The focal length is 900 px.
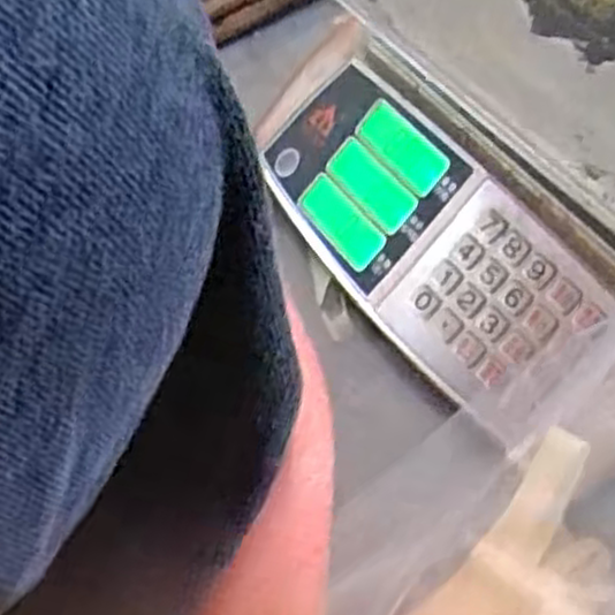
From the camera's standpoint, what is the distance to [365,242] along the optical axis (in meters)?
0.557

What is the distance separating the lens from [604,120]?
1.610ft

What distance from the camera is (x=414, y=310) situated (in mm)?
530

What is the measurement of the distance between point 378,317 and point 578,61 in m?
0.193

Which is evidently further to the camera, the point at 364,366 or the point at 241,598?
the point at 364,366

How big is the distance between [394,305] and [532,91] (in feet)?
0.487

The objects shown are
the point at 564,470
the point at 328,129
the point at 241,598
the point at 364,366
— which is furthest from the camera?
the point at 328,129

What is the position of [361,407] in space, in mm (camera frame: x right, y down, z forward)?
(31, 58, 513)

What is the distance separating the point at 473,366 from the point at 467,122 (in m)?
0.145

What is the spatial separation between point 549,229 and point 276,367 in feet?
0.950

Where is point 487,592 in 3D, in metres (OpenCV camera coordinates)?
(0.073, 0.115, 0.350)

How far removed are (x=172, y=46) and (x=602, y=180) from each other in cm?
35.7

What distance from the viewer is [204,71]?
0.553 feet

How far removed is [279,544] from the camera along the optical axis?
1.065 ft

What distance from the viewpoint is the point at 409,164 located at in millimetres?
555

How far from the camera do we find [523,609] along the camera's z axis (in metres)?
0.339

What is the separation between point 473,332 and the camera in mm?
503

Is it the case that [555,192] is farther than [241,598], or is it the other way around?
[555,192]

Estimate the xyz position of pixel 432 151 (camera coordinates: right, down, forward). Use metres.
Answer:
(0.077, -0.095, 0.546)

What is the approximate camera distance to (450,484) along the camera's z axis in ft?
1.353

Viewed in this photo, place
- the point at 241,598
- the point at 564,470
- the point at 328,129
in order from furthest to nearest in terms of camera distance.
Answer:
the point at 328,129 > the point at 564,470 > the point at 241,598

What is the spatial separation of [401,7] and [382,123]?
0.077 m

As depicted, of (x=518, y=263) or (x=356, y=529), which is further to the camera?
(x=518, y=263)
